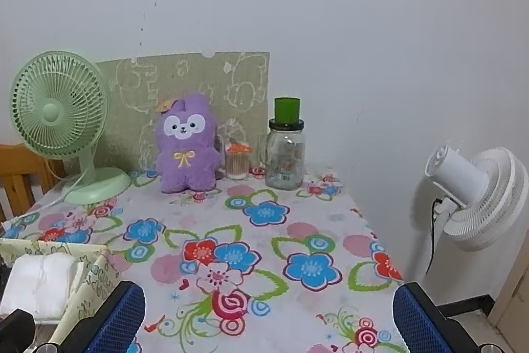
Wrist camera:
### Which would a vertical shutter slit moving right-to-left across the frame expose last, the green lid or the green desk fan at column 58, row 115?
the green desk fan

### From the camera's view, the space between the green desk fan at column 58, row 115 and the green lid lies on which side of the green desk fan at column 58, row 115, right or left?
right

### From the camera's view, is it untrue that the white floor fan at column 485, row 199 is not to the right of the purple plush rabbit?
yes

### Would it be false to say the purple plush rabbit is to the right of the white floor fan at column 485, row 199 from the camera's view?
yes

